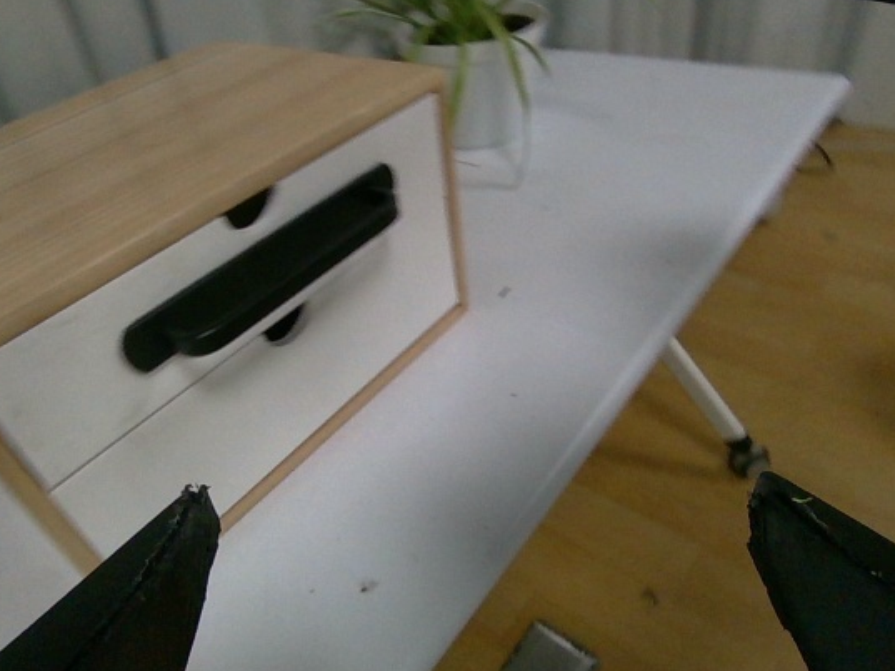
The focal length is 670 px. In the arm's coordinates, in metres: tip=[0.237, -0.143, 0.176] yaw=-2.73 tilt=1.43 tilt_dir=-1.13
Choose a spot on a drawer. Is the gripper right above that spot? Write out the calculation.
Drawer: at (69, 380)
Going straight down, the gripper lands: below the picture
Error right in the picture ≈ -0.181 m
Error up in the picture ≈ 0.164 m
Picture right, in the arm's axes = (cos(yaw), sin(yaw)) = (cos(-2.73), sin(-2.73)) = (-0.916, -0.400)
Picture up, in the arm's axes = (-sin(yaw), cos(yaw)) = (0.400, -0.916)
Move = error right × picture right + error up × picture up = -0.181 × (-0.916, -0.400) + 0.164 × (0.400, -0.916) = (0.231, -0.078) m
Target = tip + move = (0.237, -0.143) + (0.231, -0.078) = (0.468, -0.221) m
Length of the move = √(0.231² + (-0.078)²) = 0.244 m
Lined up (within 0.02 m)? 0.244 ≥ 0.02, so no
